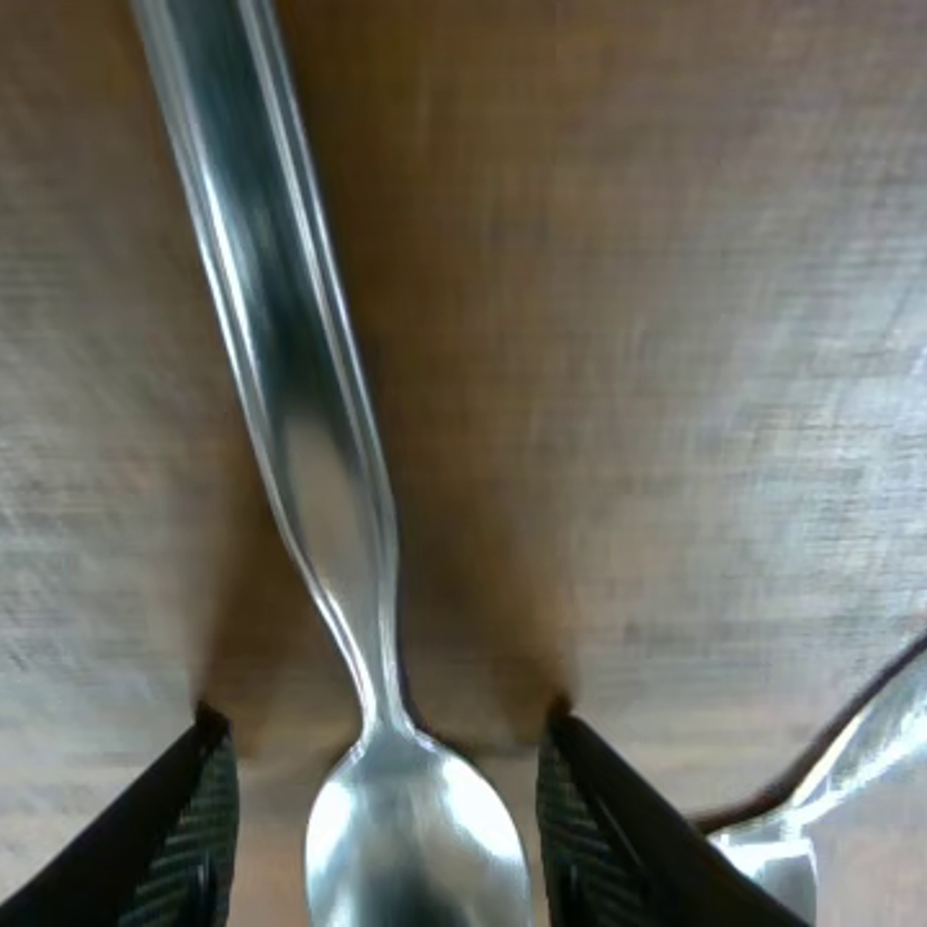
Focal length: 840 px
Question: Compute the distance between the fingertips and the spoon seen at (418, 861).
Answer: 15 mm

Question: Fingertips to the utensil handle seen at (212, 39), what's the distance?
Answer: 75 mm

